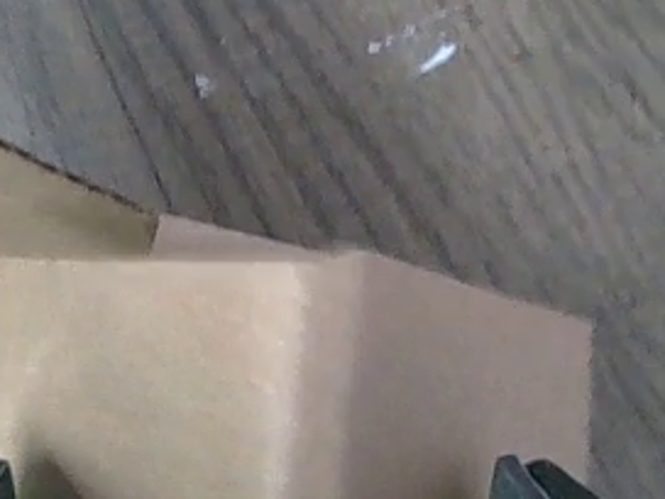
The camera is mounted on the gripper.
depth of the surface at 656,390 -> 24.7 centimetres.
please estimate depth for the surface at 182,113 -> 25.3 centimetres.
Depth estimate for the surface at 277,284, please. -> 7.8 centimetres.
Camera-to-surface at 416,316 range? -> 9.0 centimetres.
Is the camera more than 50 centimetres away from the surface at 575,28? -> No.
Is the surface at 451,13 at less than 20 centimetres from the camera? -> No.
Measure how far the surface at 416,316 and the surface at 277,284 are from each other. -> 1.7 centimetres.
Would you say the surface at 433,123 lies more than 32 centimetres from where the camera is? -> No.
